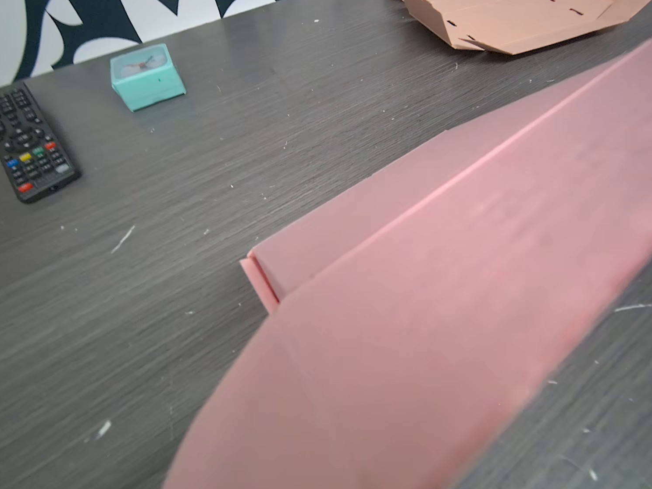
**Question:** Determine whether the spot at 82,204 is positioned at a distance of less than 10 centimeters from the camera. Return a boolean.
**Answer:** false

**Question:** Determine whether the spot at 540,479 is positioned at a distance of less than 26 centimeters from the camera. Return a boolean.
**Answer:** true

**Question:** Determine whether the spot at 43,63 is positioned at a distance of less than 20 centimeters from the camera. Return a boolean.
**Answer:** false

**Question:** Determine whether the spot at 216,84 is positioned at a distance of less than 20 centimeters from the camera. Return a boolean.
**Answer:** false

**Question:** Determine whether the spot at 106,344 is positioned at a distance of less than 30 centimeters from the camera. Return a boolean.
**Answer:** true

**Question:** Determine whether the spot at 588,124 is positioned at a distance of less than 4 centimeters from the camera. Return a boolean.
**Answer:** false

